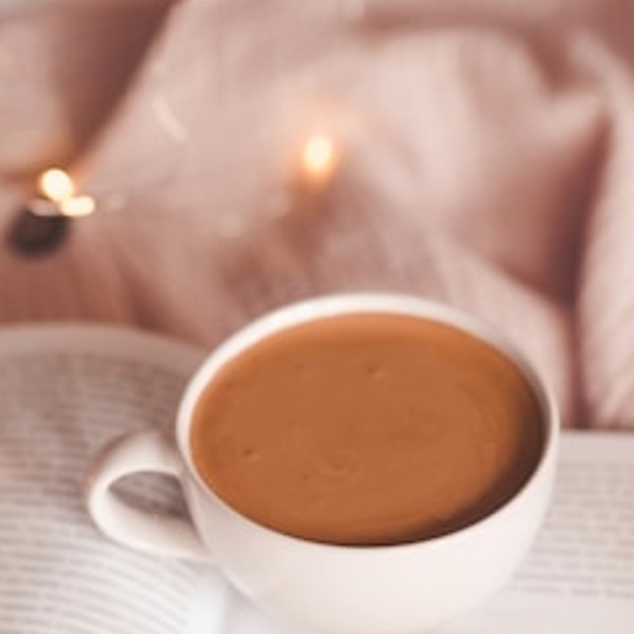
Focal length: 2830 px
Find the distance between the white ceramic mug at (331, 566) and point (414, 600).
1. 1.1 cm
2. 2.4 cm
2
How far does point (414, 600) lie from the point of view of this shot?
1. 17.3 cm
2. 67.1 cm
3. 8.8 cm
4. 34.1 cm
2
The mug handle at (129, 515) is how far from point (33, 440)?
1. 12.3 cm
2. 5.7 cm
2
